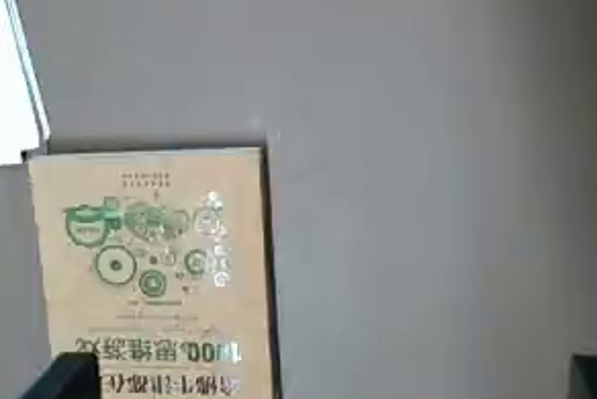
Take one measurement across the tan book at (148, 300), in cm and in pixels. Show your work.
Actual size: about 17.2 cm
Edge pixels: (48, 306), (268, 293)
Size in pixels = sqrt((268 - 48)^2 + (306 - 293)^2) = 220 px
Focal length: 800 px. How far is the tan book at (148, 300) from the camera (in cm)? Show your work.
Distance = focal length * actual size / size in pixels = 800 * 17.2 / 220 = 62.5 cm
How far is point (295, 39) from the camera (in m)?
0.577
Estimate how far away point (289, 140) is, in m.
0.588
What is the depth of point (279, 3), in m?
0.574
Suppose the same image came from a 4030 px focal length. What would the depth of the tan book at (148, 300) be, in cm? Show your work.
Distance = focal length * actual size / size in pixels = 4030 * 17.2 / 220 = 315.1 cm
